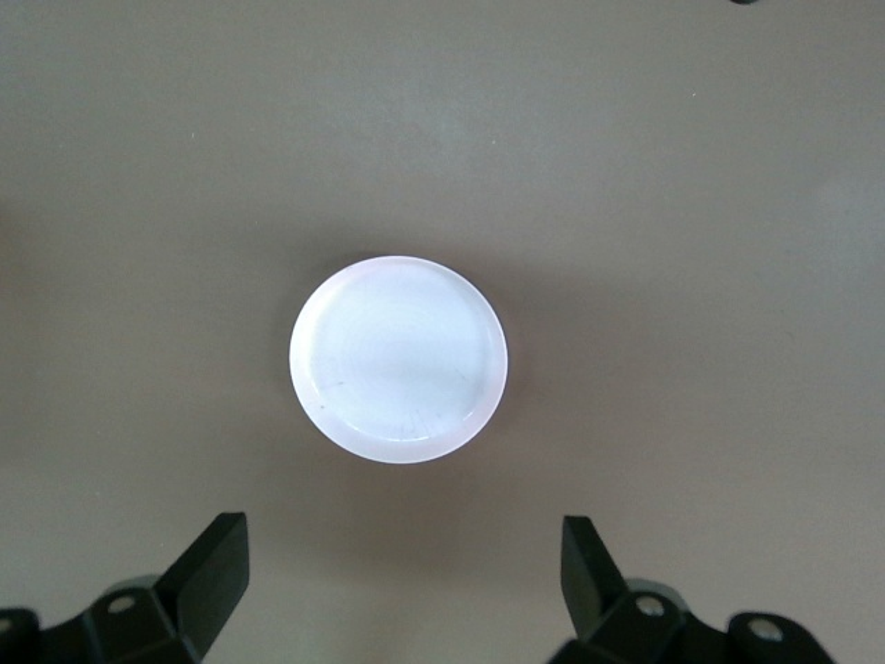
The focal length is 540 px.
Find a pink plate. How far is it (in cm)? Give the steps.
Location: (400, 361)
Edges: (289, 360), (508, 360)
Apparent size = 508 − 289 = 219 px
True size ≈ 18.6 cm
Depth = focal length × true size ÷ apparent size = 540 × 18.6 ÷ 219 = 45.9 cm
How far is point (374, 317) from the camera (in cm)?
45.8
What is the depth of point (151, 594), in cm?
11.0
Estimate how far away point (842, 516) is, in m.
0.506
